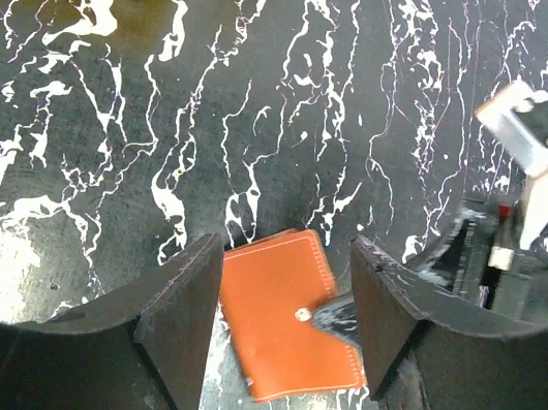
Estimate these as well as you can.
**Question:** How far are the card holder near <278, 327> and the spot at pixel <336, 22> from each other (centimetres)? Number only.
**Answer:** 26.8

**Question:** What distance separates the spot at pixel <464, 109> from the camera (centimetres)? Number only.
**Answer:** 40.6

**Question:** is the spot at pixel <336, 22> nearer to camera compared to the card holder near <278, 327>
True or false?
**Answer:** False

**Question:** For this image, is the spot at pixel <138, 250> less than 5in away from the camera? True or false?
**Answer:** False

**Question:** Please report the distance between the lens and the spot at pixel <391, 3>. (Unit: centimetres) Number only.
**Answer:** 38.6

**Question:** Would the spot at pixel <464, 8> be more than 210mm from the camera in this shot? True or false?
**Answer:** True

